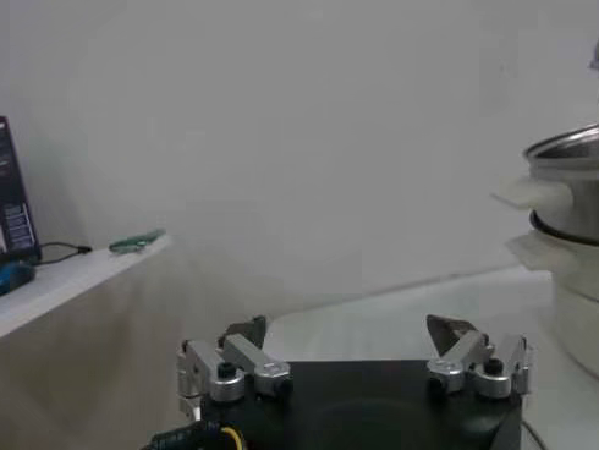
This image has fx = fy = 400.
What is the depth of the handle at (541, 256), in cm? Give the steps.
Real size ≈ 3.0 cm
Edge pixels: (534, 270), (549, 243)
Size in pixels = √((549 − 534)² + (270 − 243)²) = 31 px
Depth = focal length × real size ÷ size in pixels = 400 × 3.0 ÷ 31 = 38.7 cm
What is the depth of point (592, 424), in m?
0.332
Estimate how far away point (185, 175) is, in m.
0.734
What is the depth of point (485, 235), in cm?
69.1
